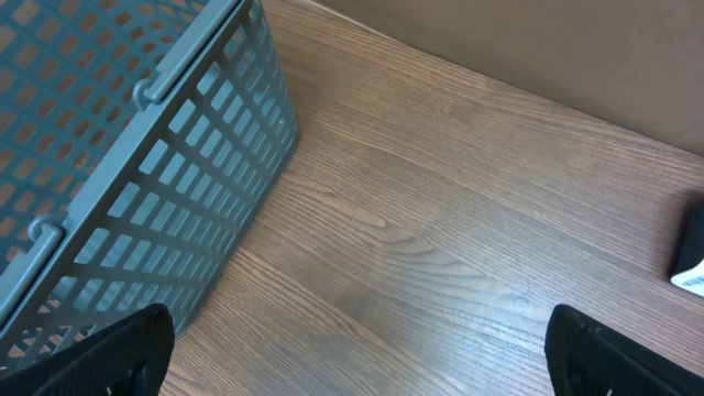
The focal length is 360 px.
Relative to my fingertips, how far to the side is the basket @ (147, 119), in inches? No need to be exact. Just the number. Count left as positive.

5

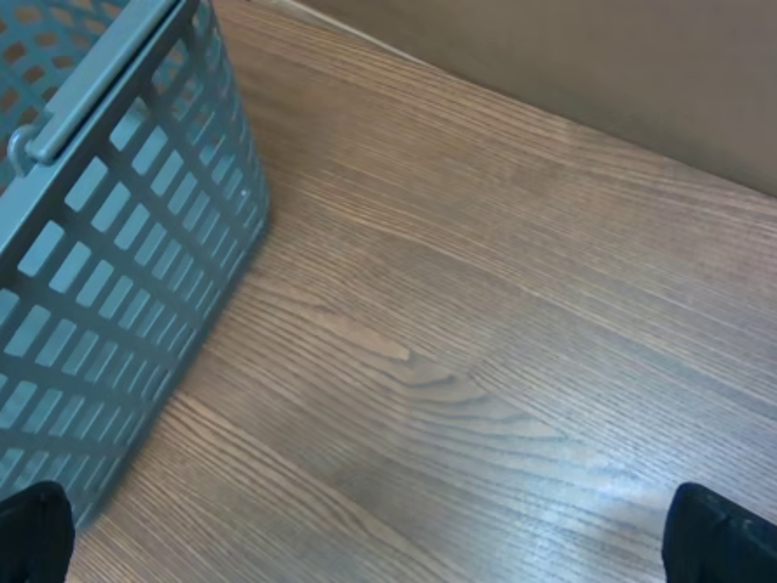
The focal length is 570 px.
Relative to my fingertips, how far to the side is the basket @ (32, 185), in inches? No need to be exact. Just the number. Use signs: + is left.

5

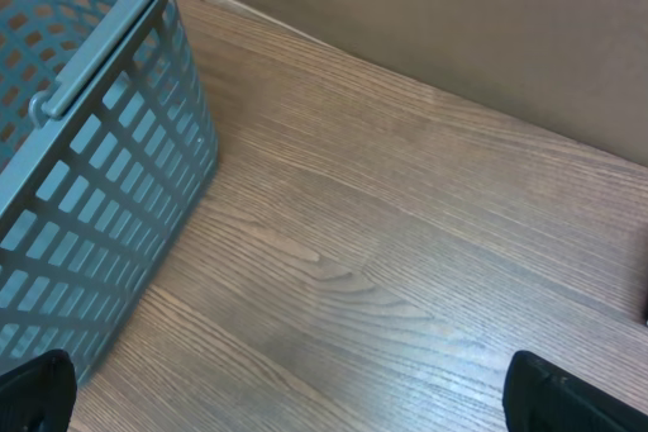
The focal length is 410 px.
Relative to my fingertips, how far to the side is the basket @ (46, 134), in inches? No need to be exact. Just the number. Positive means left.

5

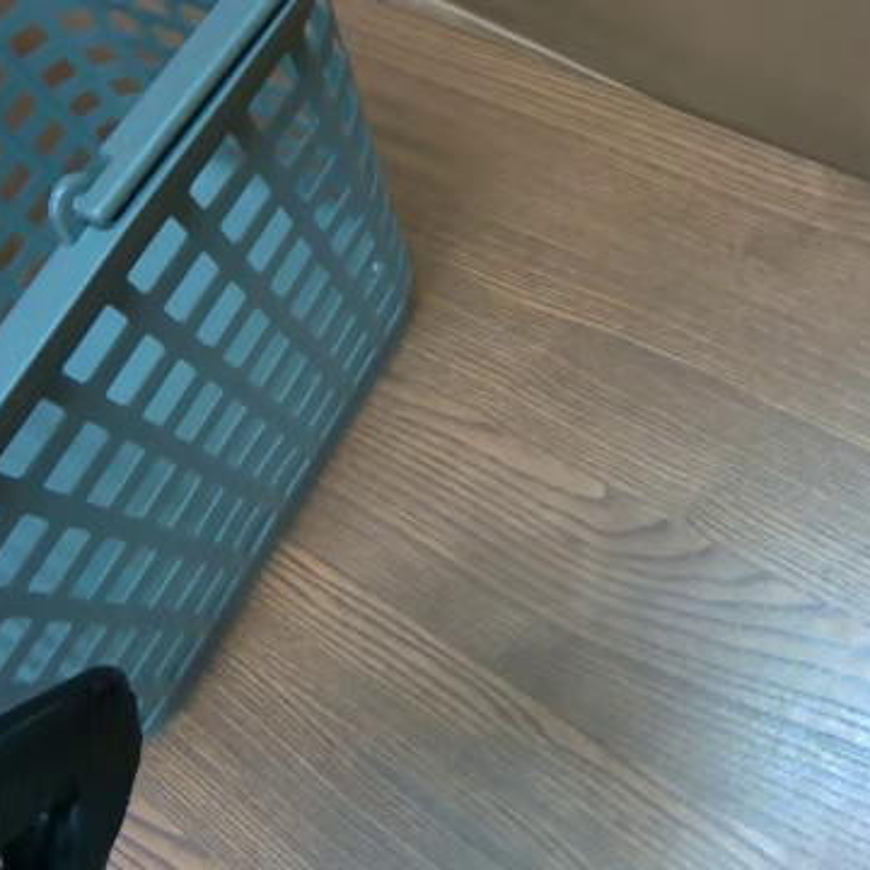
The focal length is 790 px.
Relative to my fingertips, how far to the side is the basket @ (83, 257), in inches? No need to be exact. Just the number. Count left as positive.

5

